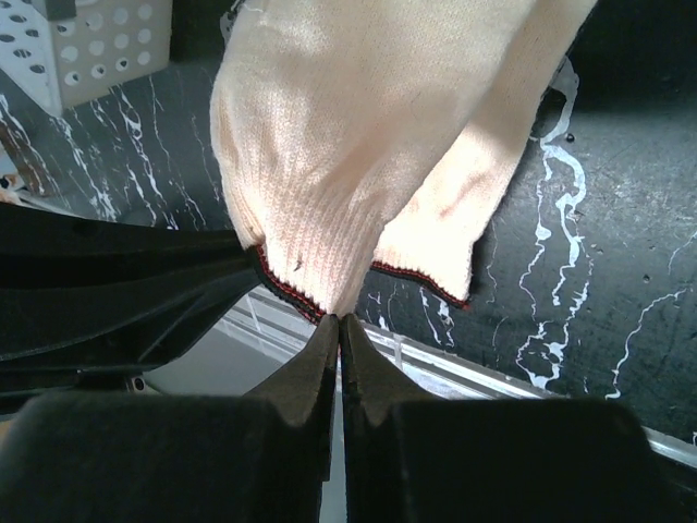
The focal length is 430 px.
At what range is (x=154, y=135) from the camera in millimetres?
348

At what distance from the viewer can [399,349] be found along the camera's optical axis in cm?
30.7

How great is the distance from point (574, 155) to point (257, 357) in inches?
14.43

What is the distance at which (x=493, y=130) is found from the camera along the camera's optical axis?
174 millimetres

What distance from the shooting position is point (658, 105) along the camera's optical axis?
147mm

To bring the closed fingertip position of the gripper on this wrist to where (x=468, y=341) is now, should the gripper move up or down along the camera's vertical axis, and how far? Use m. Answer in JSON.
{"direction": "down", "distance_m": 0.027}

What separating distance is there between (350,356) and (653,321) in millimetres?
160

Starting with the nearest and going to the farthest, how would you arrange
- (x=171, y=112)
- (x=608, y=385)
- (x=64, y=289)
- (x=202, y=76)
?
(x=64, y=289), (x=608, y=385), (x=202, y=76), (x=171, y=112)

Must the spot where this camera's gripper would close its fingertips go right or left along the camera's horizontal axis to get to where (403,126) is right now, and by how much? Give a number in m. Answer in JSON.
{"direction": "right", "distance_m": 0.021}

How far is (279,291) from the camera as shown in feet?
0.529

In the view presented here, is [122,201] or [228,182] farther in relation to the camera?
[122,201]

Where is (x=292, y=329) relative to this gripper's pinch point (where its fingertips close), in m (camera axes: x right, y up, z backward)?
(-0.048, -0.037, -0.235)

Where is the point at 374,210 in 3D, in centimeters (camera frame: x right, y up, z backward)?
(0.8, 1.9, -14.4)

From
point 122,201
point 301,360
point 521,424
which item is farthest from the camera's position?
point 122,201

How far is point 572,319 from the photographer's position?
0.692 feet

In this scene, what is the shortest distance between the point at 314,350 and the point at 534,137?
0.134 m

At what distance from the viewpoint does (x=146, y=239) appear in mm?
165

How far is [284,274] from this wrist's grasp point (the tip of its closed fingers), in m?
0.028

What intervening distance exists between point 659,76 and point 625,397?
155mm

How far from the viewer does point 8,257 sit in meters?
0.133

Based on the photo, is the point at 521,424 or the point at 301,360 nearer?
the point at 521,424

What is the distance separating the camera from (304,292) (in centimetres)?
15.3

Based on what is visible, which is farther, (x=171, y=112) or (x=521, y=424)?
(x=171, y=112)

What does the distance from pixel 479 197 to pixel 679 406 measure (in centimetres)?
14.0

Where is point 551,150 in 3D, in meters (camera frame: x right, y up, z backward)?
(0.084, 0.048, -0.175)

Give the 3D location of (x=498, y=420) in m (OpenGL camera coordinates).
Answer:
(0.011, -0.012, -0.032)

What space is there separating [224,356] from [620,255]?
1.418ft
